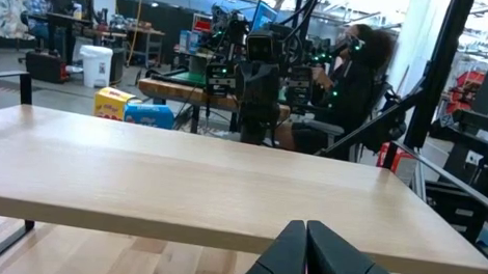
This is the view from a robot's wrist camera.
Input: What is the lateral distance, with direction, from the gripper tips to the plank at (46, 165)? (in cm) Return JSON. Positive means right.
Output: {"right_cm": -16.1}
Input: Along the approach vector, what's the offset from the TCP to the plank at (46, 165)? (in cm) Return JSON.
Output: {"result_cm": 10.8}
